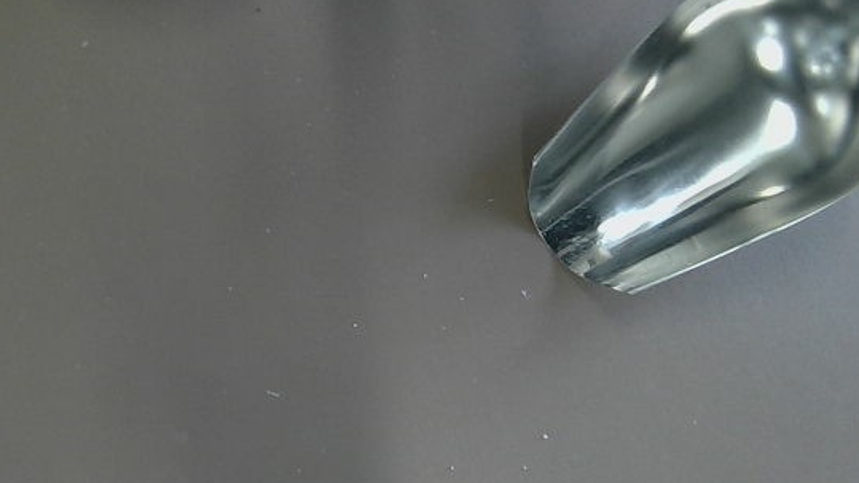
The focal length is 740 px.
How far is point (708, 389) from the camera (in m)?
0.320
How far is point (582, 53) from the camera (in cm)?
32.0
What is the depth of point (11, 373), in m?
0.326
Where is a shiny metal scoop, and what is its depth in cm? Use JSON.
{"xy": [759, 106], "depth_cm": 29.2}
